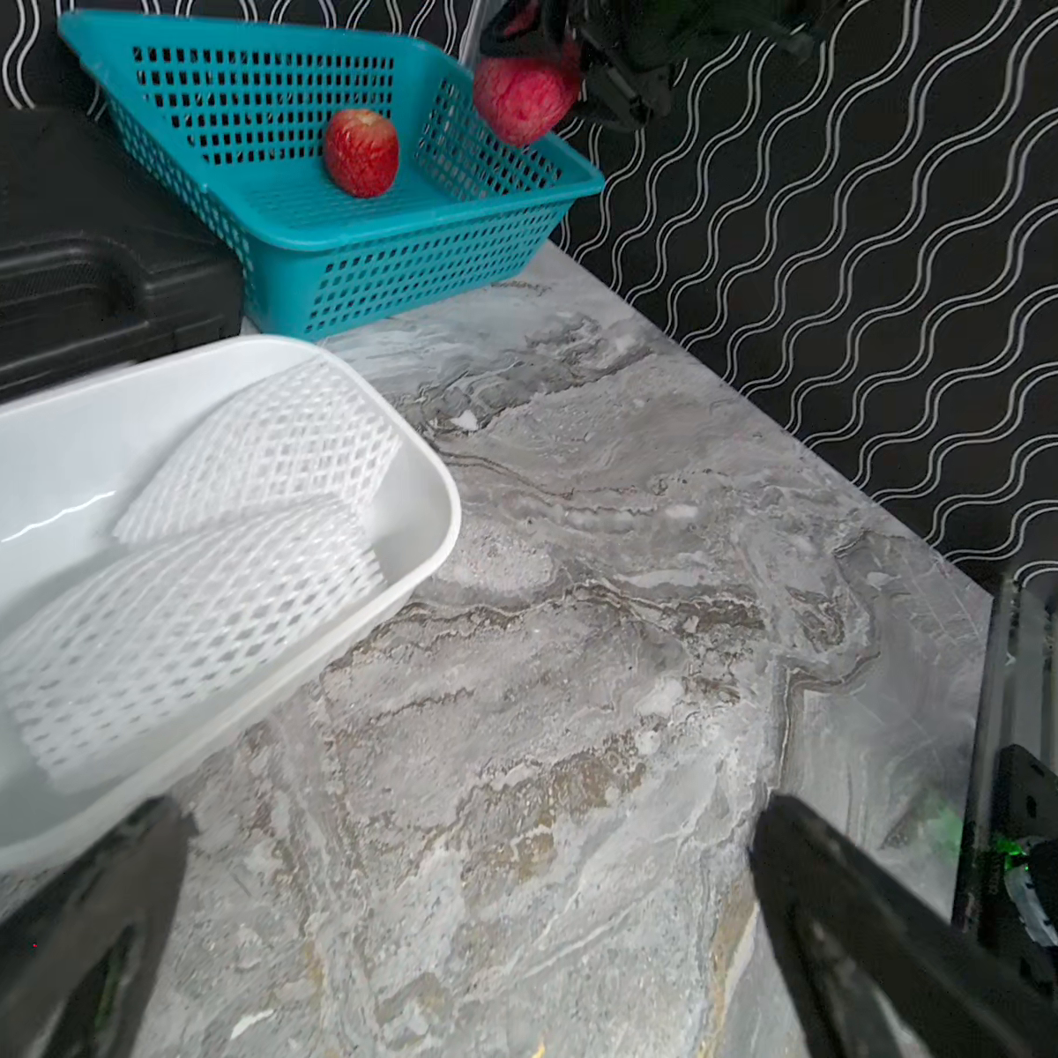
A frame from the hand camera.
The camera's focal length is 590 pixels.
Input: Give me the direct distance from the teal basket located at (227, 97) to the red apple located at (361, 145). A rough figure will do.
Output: Estimated: 0.11 meters.
